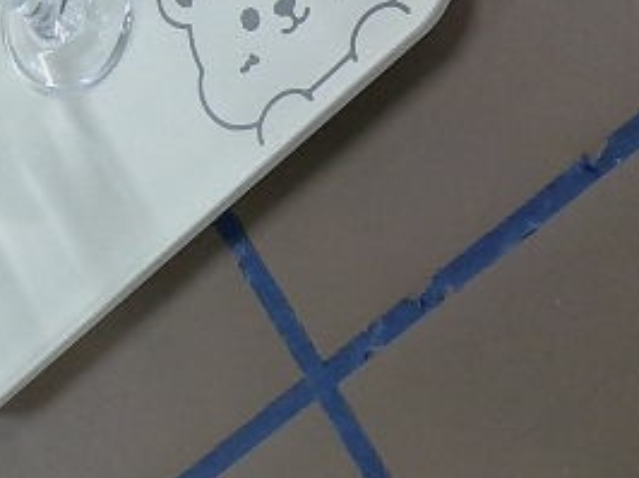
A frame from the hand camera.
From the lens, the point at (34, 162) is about 49.4 centimetres away.
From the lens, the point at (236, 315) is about 43.6 centimetres away.
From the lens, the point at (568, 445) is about 36.2 centimetres away.
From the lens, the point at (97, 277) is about 47.1 centimetres away.
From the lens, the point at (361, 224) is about 41.0 centimetres away.
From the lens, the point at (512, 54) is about 38.2 centimetres away.
